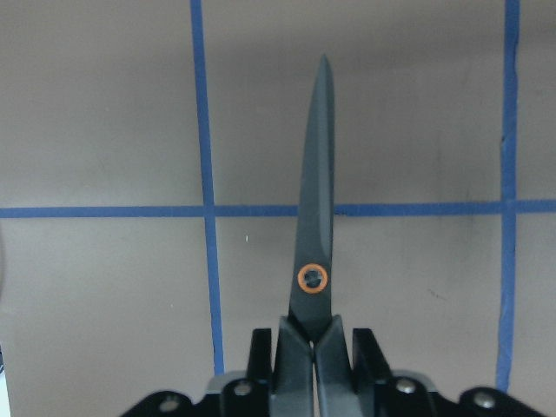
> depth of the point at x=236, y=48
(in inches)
about 13.1 inches
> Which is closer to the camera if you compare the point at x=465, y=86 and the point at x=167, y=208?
the point at x=465, y=86
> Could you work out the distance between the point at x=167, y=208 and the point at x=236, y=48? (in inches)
about 6.0 inches
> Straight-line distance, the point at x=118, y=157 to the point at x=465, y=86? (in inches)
about 11.7 inches
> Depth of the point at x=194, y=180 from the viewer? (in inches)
about 14.0 inches
